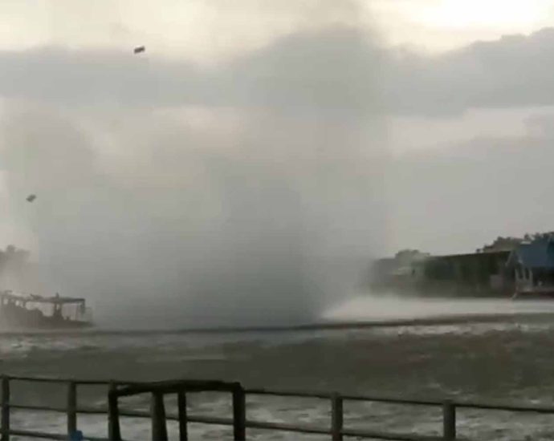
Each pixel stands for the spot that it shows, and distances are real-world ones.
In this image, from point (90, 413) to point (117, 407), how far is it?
4.75m

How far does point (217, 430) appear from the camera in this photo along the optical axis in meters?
30.8

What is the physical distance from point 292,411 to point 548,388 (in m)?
23.0

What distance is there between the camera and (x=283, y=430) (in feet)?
50.4

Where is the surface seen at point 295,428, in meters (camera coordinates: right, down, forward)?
(0.23, 2.60, 15.01)

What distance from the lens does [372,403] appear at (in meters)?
43.0

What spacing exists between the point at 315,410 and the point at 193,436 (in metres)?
10.7

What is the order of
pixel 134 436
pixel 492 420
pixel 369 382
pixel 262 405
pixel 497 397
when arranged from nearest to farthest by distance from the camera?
pixel 134 436
pixel 492 420
pixel 262 405
pixel 497 397
pixel 369 382

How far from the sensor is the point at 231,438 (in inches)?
1081

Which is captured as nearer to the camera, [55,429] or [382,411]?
[55,429]

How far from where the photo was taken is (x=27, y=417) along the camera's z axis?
1416 inches

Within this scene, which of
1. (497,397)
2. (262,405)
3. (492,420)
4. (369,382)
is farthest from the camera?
(369,382)

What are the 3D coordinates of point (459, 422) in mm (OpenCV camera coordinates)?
(5330, 5892, 35156)

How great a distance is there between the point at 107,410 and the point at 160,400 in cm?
106

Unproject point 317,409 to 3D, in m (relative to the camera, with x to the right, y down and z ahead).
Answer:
(1.35, 6.27, 39.97)

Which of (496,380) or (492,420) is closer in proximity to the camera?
(492,420)

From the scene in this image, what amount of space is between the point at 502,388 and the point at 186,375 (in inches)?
958

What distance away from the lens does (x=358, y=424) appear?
35344mm

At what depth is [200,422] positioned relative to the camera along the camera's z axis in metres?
15.5

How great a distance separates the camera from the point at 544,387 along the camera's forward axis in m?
58.9

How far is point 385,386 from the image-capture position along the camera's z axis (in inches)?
2367

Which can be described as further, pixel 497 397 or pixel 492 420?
pixel 497 397

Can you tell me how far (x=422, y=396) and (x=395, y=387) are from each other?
6.02 m
